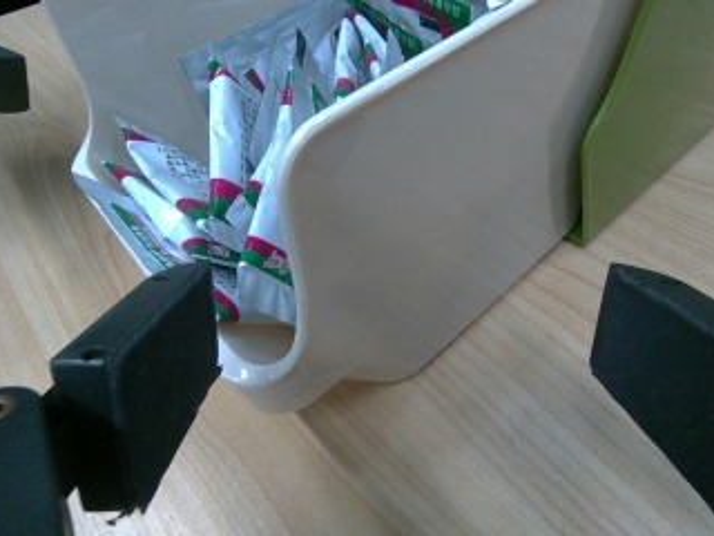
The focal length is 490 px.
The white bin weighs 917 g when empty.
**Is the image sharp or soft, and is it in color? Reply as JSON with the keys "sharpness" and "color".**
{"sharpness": "somewhat soft", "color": true}

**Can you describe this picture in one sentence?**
A wrist or gripper camera looks down at an open-fronted white bin filled with small printed packets on a wood-grain table, with a green object beside it and black gripper parts at the edges.

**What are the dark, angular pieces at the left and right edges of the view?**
Parts of the gripper

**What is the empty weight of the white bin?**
917 g

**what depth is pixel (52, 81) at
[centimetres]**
34.7 centimeters or so.

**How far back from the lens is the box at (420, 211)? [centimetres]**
About 10.7 centimeters from the camera.

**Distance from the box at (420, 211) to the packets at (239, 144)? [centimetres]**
roughly 6.8 centimeters

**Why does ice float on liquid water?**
Ice floats because it is less dense than liquid water.

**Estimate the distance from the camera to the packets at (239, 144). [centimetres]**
Close to 14.6 centimeters.

